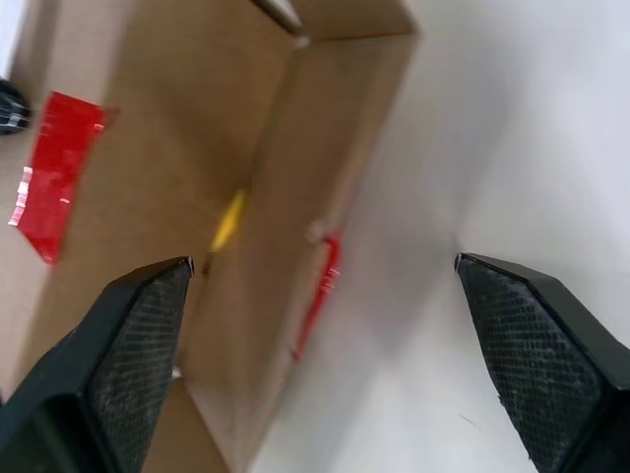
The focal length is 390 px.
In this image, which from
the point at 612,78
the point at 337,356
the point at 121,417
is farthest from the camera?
the point at 337,356

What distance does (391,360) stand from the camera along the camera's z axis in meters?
0.108

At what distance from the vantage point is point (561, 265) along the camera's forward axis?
88mm

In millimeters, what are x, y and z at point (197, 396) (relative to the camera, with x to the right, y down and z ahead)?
(-37, 53, 126)

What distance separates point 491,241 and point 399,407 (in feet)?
0.169

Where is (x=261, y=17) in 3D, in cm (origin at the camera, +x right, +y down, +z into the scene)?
(-1.6, -7.2, 12.7)

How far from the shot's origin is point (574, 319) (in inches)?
2.51

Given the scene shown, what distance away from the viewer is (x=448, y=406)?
0.097m

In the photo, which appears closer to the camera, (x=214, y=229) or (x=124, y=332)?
(x=124, y=332)

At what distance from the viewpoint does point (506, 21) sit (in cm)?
9.9

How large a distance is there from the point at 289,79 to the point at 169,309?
0.093 meters

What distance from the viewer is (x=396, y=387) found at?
0.107 meters

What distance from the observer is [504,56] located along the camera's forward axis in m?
0.099

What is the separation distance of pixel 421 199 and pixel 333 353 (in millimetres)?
53

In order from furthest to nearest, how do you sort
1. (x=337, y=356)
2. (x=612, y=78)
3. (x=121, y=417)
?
(x=337, y=356)
(x=612, y=78)
(x=121, y=417)

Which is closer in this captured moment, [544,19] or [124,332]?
[124,332]

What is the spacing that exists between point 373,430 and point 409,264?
0.160 ft

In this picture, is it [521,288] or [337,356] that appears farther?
[337,356]

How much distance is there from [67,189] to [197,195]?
40mm

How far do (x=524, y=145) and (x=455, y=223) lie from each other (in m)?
0.025

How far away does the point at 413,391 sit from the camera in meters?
0.104

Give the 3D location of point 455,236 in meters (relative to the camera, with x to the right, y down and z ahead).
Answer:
(0.039, 0.000, 0.102)

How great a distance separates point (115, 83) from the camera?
3.88 inches
